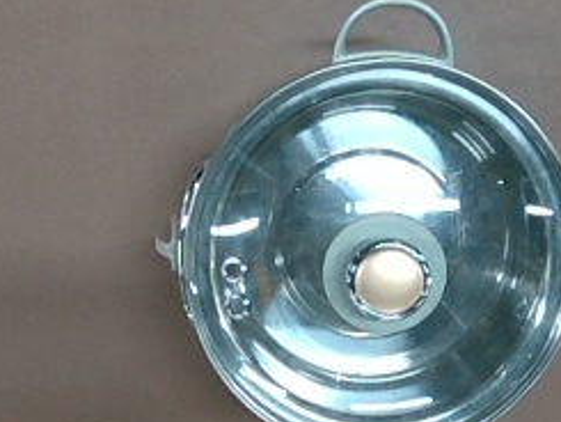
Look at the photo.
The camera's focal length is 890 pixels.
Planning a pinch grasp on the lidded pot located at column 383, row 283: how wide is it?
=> 0.242 meters wide.
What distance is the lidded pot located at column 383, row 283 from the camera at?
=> Looks like 0.490 meters.
